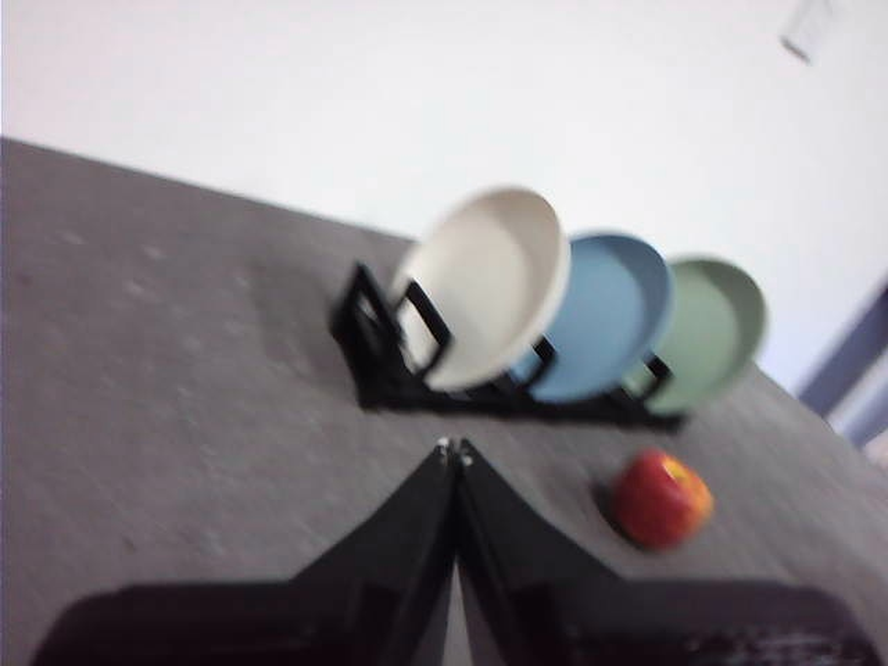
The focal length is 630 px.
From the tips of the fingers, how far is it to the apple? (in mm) ~408 mm
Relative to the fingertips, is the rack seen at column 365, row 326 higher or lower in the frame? higher
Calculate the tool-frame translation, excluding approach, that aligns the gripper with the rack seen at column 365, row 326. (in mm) left by 78 mm, then down by 115 mm
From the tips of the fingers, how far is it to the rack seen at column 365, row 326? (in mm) ~426 mm
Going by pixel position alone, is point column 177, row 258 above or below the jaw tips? above
